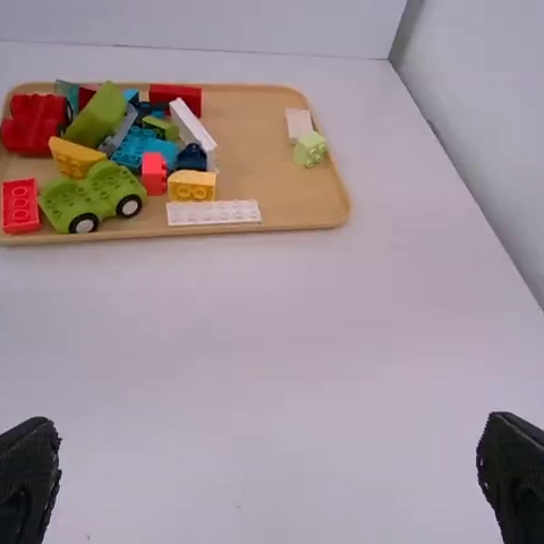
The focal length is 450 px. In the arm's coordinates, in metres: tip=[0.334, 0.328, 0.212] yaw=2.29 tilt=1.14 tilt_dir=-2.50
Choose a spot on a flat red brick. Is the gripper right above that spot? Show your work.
Flat red brick: at (22, 204)
Going straight down, the gripper lands: below the image
Offset right in the image ~ -0.209 m
Offset up in the image ~ 0.295 m
Image right, in the arm's axes = (cos(yaw), sin(yaw)) = (cos(2.29), sin(2.29)) = (-0.659, 0.752)
Image up, in the arm's axes = (-sin(yaw), cos(yaw)) = (-0.752, -0.659)
Move = offset right * image right + offset up * image up = -0.209 * (-0.659, 0.752) + 0.295 * (-0.752, -0.659) = (-0.084, -0.352) m
Goal = tip + move = (0.334, 0.328) + (-0.084, -0.352) = (0.250, -0.024) m
Length of the move = sqrt((-0.084)**2 + (-0.352)**2) = 0.362 m
Lined up (within 0.02 m)? 0.362 >= 0.02, so no
